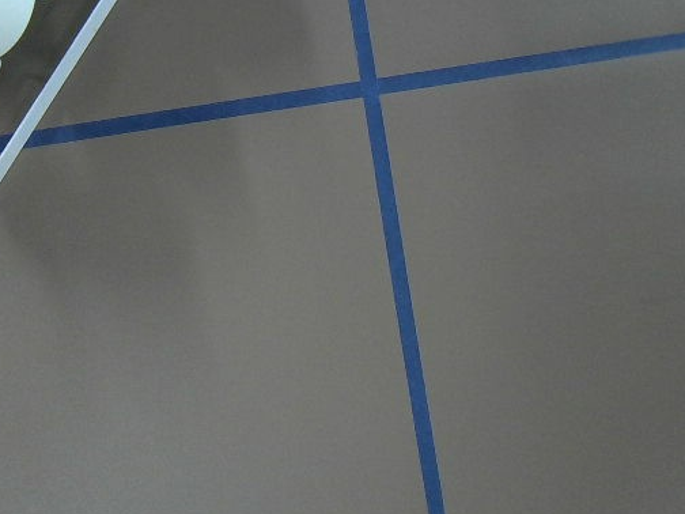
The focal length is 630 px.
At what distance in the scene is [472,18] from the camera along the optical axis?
1.237 feet

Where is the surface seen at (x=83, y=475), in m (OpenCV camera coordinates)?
(-0.155, 0.130, 0.382)

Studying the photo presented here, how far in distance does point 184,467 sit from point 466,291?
0.653 ft

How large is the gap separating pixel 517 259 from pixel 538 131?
0.078 meters

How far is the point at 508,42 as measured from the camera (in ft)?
1.238

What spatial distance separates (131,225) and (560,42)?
280 mm

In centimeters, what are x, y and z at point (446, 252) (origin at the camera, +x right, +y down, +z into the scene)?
(6.3, -0.3, 38.0)

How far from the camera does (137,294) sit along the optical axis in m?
0.380

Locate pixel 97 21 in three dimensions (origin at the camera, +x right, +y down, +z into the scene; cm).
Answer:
(-14.5, -13.9, 37.1)

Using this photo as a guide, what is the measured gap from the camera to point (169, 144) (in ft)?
1.239

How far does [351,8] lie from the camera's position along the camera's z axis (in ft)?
1.235

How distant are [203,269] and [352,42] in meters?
0.163

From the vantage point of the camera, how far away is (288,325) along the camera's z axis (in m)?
0.380

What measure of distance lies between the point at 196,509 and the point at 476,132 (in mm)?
281

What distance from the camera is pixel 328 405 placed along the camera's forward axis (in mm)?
382

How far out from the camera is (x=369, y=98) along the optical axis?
37.8 centimetres

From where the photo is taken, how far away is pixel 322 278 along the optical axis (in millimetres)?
380

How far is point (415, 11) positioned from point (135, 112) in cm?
17.8
